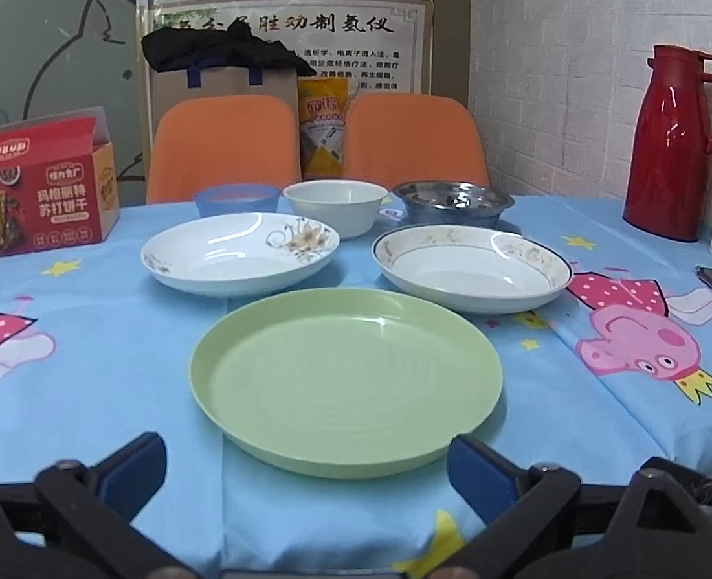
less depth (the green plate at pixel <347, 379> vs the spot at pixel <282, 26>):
green plate at pixel <347, 379>
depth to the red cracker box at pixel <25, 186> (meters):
0.454
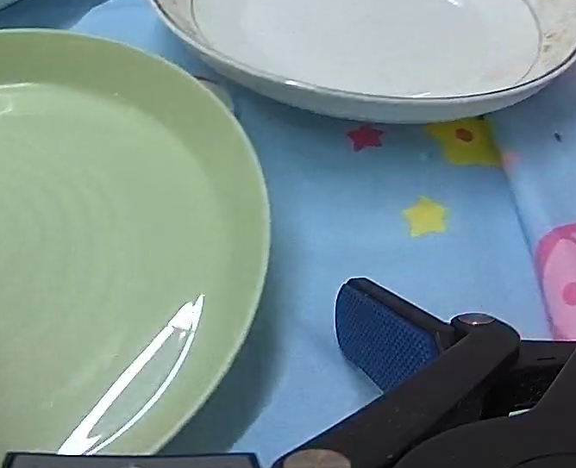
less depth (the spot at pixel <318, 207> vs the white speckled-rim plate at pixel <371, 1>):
spot at pixel <318, 207>
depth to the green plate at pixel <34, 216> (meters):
0.175
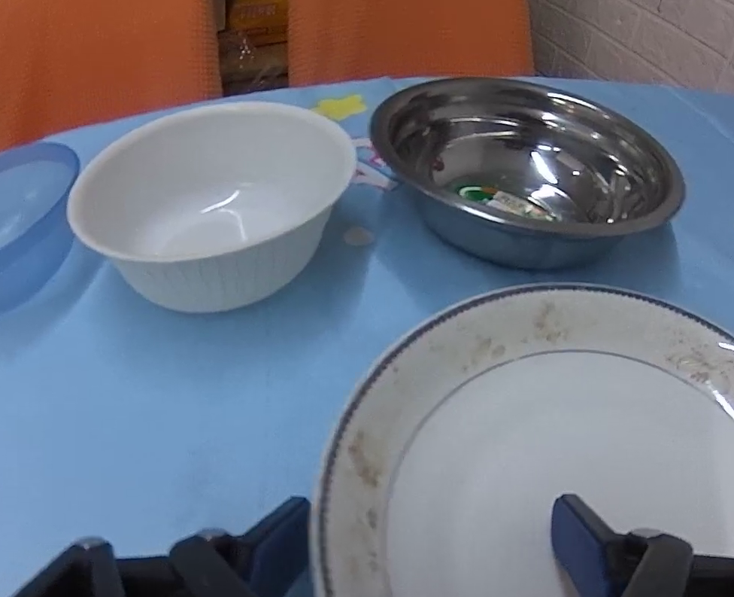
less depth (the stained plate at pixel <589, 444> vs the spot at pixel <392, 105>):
stained plate at pixel <589, 444>
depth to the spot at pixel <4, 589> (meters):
0.133
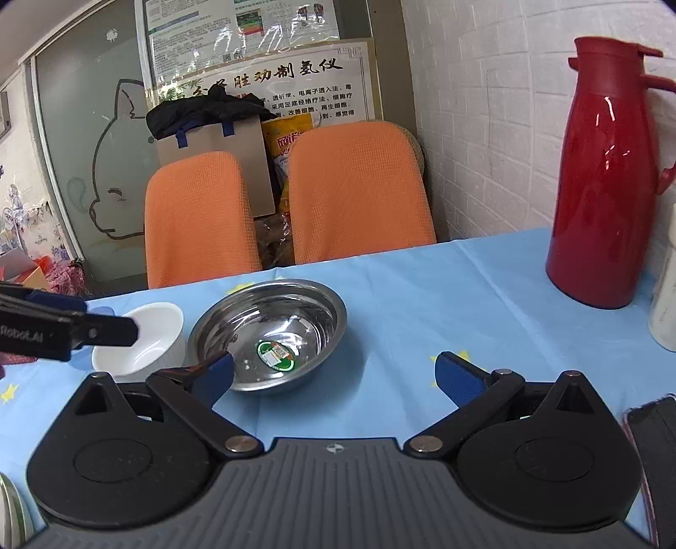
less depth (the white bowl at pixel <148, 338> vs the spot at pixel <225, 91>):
white bowl at pixel <148, 338>
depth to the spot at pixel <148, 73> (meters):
0.947
